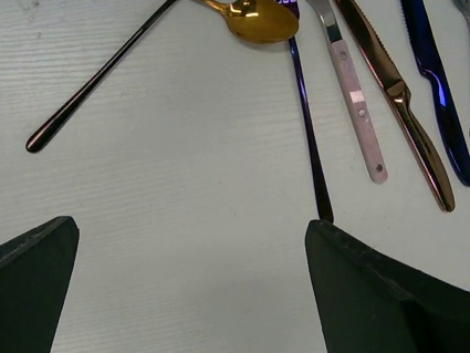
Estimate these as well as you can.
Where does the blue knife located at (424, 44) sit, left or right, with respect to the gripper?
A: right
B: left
A: right
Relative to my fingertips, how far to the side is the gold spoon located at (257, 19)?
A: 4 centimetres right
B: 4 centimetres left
A: 4 centimetres right
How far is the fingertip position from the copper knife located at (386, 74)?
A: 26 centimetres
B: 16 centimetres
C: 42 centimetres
A: 26 centimetres
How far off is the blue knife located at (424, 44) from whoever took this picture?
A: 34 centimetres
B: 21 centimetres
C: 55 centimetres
A: 34 centimetres
